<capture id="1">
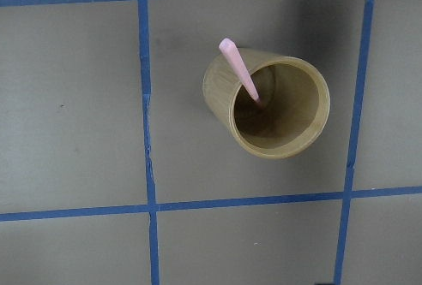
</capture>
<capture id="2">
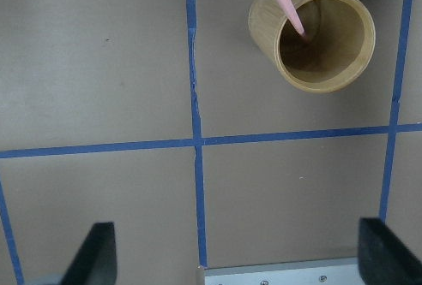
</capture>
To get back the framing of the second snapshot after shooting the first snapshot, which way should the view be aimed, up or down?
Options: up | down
down
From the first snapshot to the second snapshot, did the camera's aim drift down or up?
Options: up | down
down
